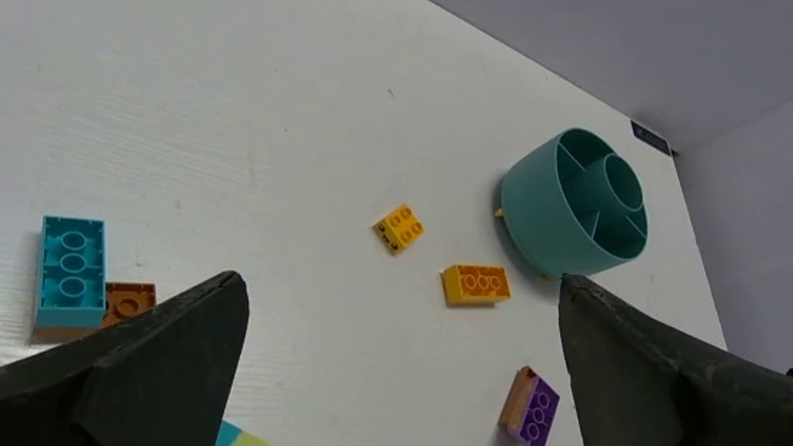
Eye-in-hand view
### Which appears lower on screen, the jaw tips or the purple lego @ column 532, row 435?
The purple lego @ column 532, row 435

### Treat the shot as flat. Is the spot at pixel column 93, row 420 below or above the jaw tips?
Below

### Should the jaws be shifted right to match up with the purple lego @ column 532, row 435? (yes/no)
Yes

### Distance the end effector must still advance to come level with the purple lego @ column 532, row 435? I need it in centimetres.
8.1

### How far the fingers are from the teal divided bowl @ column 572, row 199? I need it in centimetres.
44.9

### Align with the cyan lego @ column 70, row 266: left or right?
left

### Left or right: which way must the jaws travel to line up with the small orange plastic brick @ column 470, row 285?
right

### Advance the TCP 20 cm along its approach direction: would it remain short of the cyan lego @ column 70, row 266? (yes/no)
No

